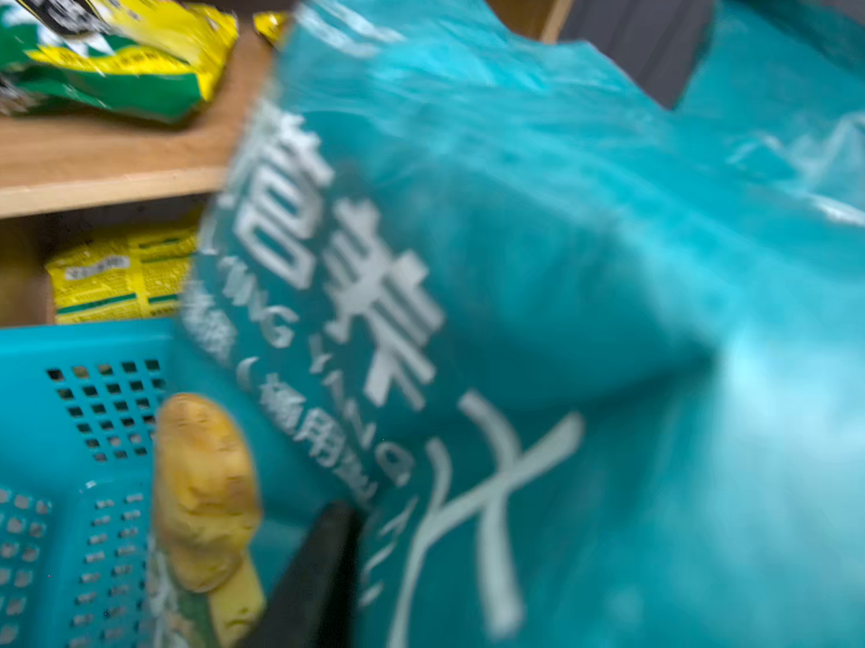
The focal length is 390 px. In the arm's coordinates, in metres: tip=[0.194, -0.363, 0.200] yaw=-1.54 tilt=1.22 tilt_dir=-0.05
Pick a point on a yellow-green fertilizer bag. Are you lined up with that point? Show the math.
Yellow-green fertilizer bag: at (70, 34)
Spot straight below the gripper: (397, 541)
Error right in the picture ≈ -0.149 m
Error up in the picture ≈ 0.160 m
Picture right, in the arm's axes = (cos(yaw), sin(yaw)) = (cos(-1.54), sin(-1.54)) = (0.031, -1.000)
Picture up, in the arm's axes = (-sin(yaw), cos(yaw)) = (1.000, 0.031)
Move = error right × picture right + error up × picture up = -0.149 × (0.031, -1.000) + 0.160 × (1.000, 0.031) = (0.155, 0.154) m
Goal = tip + move = (0.194, -0.363) + (0.155, 0.154) = (0.349, -0.209) m
Length of the move = √(0.155² + 0.154²) = 0.218 m
Lined up (within 0.02 m)? 0.218 ≥ 0.02, so no
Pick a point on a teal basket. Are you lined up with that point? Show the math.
Teal basket: at (4, 452)
Spot straight below the gripper: (397, 541)
Error right in the picture ≈ -0.187 m
Error up in the picture ≈ 0.055 m
Picture right, in the arm's axes = (cos(yaw), sin(yaw)) = (cos(-1.54), sin(-1.54)) = (0.031, -1.000)
Picture up, in the arm's axes = (-sin(yaw), cos(yaw)) = (1.000, 0.031)
Move = error right × picture right + error up × picture up = -0.187 × (0.031, -1.000) + 0.055 × (1.000, 0.031) = (0.049, 0.189) m
Goal = tip + move = (0.194, -0.363) + (0.049, 0.189) = (0.243, -0.174) m
Length of the move = √(0.049² + 0.189²) = 0.195 m
Lined up (within 0.02 m)? 0.195 ≥ 0.02, so no
